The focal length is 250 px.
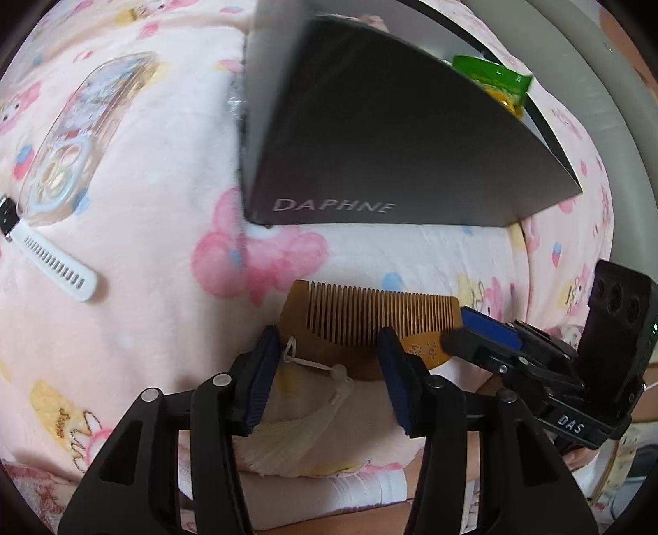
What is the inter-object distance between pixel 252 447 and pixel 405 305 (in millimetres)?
116

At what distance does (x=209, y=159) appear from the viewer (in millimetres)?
120

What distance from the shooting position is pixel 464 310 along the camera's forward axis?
16.1 centimetres

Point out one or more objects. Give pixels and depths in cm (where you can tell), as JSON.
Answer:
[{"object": "pale tassel", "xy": [298, 436], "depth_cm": 11.3}, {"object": "clear phone case", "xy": [78, 131]}, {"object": "wooden comb", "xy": [365, 324], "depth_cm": 13.0}, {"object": "blanket", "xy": [156, 246], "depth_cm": 10.4}, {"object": "black DAPHNE box", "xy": [394, 139], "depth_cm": 8.3}, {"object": "green packet", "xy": [493, 78]}]

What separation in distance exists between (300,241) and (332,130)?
75 millimetres

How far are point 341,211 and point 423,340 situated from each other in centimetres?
8.9

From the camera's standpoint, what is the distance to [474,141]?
84 millimetres

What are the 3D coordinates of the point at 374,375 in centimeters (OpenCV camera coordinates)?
(2.5, 5.8, 12.9)

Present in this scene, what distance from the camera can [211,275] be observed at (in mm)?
114

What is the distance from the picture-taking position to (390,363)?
9.6 cm

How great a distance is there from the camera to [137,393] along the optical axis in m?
0.087

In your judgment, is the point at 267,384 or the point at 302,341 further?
the point at 302,341

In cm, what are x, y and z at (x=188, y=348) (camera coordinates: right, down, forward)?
(-6.6, 3.7, 10.3)

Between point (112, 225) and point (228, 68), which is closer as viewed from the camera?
point (112, 225)

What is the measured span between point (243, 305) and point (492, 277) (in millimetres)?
220

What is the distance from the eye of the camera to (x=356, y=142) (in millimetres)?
83

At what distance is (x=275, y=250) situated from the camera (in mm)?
134
